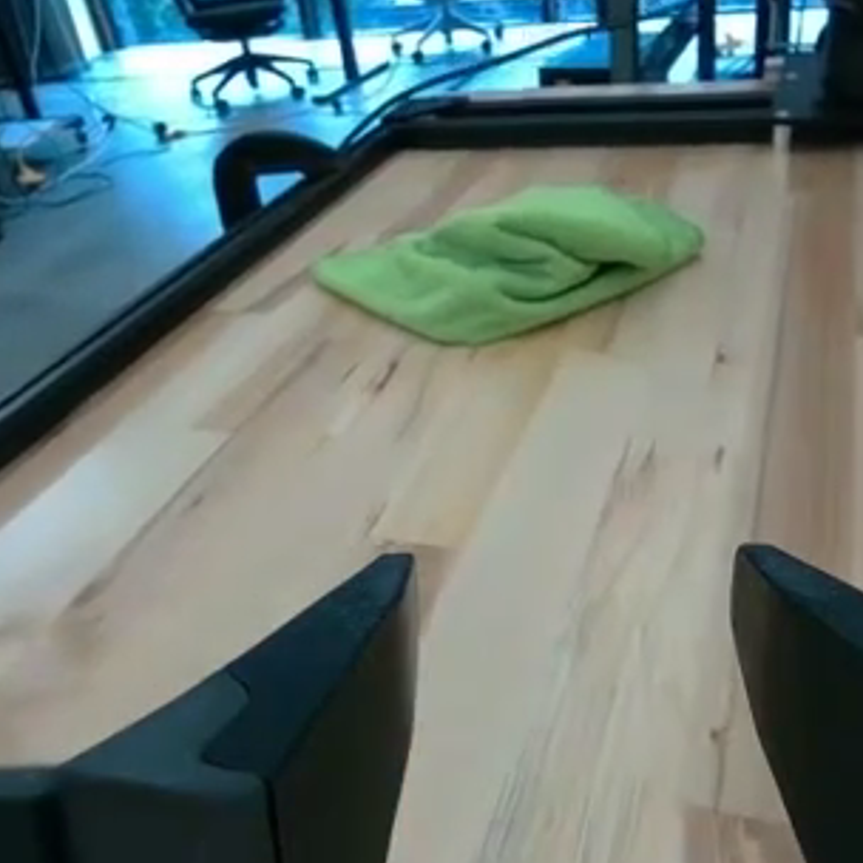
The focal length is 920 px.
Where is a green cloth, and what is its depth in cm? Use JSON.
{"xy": [529, 259], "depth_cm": 45.5}
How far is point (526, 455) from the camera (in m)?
0.38
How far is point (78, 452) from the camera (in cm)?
41.6
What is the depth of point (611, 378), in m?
0.42
